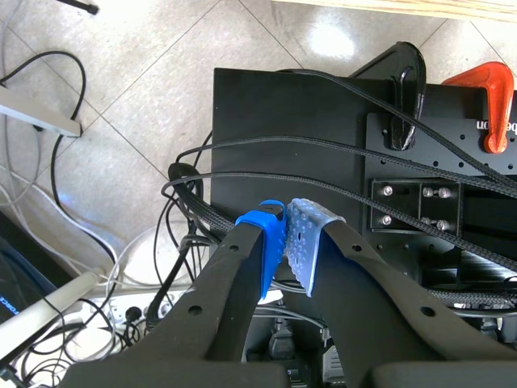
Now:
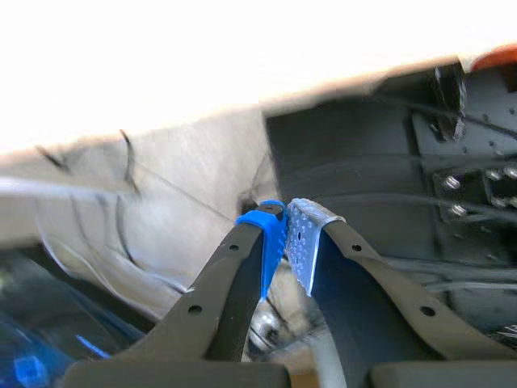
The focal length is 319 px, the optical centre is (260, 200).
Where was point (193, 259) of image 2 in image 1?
[127, 218]
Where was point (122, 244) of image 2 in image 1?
[52, 186]
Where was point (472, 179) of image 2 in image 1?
[408, 193]
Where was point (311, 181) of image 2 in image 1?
[247, 155]
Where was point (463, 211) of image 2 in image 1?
[391, 224]
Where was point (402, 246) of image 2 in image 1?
hidden
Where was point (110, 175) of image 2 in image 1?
[55, 109]
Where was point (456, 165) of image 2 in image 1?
[397, 175]
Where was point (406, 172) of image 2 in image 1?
[347, 170]
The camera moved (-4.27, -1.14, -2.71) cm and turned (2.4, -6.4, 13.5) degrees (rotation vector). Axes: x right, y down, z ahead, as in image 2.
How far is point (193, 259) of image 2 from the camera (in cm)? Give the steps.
Same point in image 1: (127, 218)
Lens distortion: small
With the camera's turn undone = (127, 218) rotated by (-2.4, 6.4, -13.5) degrees = (175, 256)
Parallax in x = 175 - 193 = -18 px
Pixels from centre = 175 - 260 = -85 px
Depth = (focal length · move right - pixels from centre · move ahead) / parallax = (319 · (-4.27) - (-85) · (-2.71)) / (-18) = (-1362.13 - 230.35) / (-18) = -1592.48 / (-18) = 88.5 cm
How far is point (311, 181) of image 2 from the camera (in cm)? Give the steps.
Same point in image 1: (247, 155)
Lens distortion: small
With the camera's turn undone = (247, 155) rotated by (-2.4, 6.4, -13.5) degrees = (274, 169)
Parallax in x = 274 - 311 = -37 px
Pixels from centre = 274 - 260 = 14 px
Depth = (focal length · move right - pixels from centre · move ahead) / parallax = (319 · (-4.27) - 14 · (-2.71)) / (-37) = (-1362.13 - (-37.94)) / (-37) = -1324.19 / (-37) = 35.8 cm
